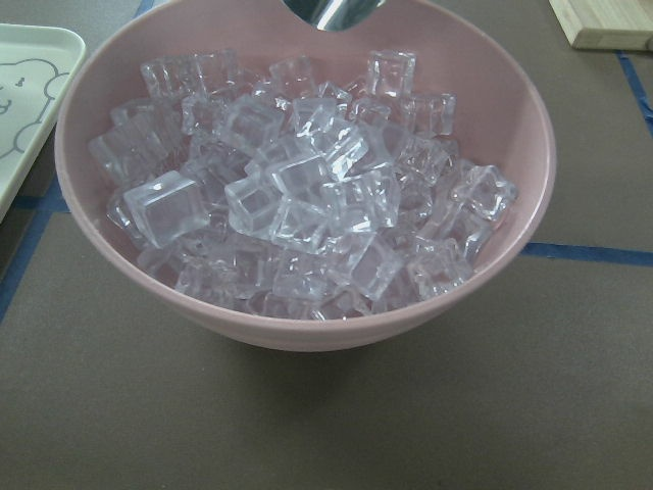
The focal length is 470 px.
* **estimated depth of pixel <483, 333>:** 249 mm
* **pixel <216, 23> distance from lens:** 245 mm
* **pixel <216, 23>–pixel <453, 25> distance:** 120 mm
